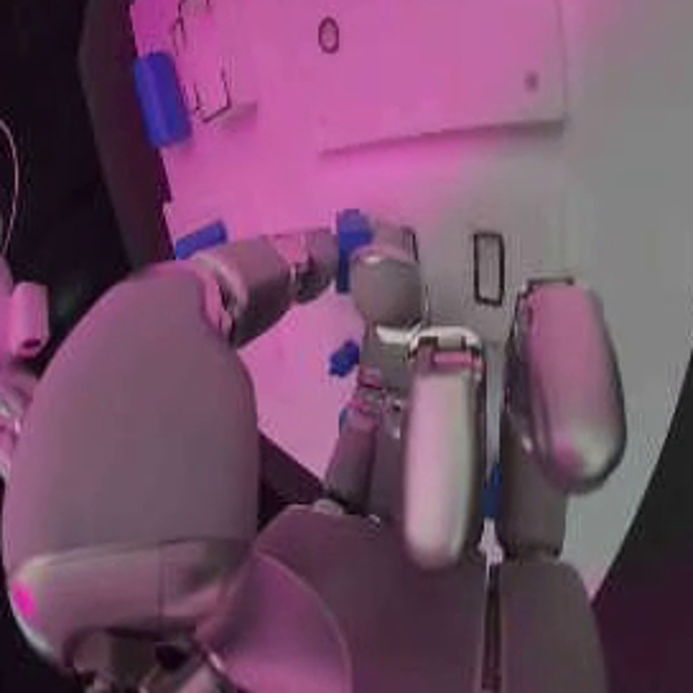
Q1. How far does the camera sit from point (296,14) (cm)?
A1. Roughly 12.6 cm.

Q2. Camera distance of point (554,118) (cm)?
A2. Roughly 8.9 cm.

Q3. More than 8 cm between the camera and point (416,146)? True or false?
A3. True.

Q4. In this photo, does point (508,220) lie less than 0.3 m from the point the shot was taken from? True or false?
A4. True.

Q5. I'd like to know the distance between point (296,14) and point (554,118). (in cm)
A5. Roughly 11.4 cm.

